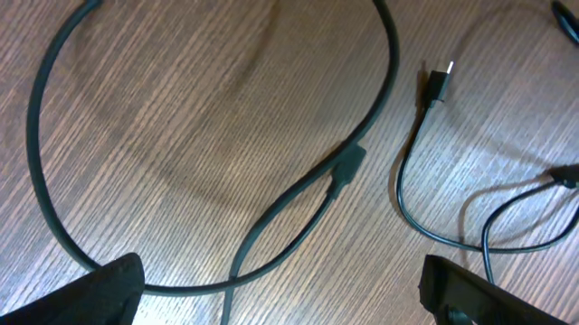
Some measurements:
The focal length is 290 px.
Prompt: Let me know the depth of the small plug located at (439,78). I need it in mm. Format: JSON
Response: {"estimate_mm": 170}

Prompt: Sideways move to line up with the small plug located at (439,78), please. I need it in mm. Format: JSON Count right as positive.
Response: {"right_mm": 88}

